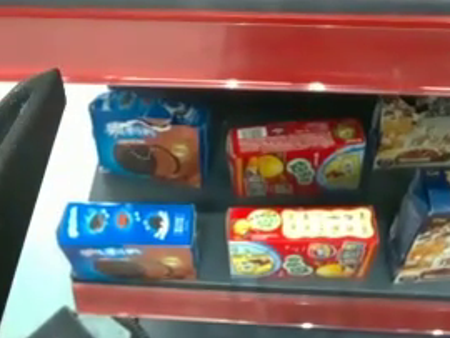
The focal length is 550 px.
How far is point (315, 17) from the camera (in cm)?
29.4
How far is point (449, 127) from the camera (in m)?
0.641
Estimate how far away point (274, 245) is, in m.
0.582
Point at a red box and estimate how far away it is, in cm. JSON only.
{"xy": [290, 242], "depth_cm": 57.6}
